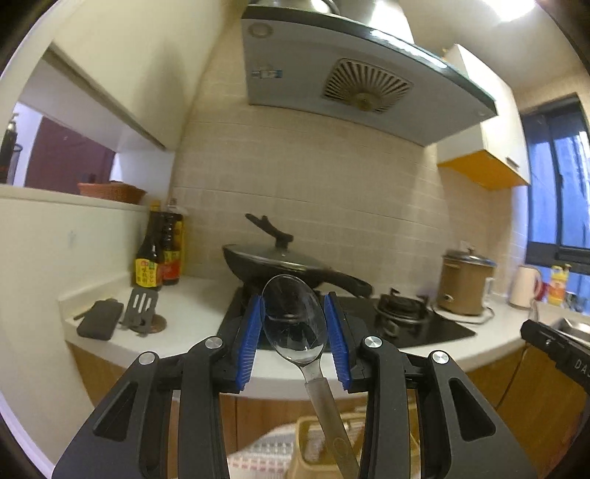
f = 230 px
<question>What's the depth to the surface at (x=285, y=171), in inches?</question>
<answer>About 35 in</answer>
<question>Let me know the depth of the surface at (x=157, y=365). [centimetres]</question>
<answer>About 6 cm</answer>
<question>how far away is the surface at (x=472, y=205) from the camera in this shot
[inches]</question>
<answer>About 40 in</answer>
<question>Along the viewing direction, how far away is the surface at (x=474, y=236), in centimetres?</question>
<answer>About 103 cm</answer>
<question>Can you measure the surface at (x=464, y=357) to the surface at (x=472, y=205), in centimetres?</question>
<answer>About 104 cm</answer>
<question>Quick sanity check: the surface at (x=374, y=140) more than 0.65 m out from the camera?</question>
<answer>Yes</answer>
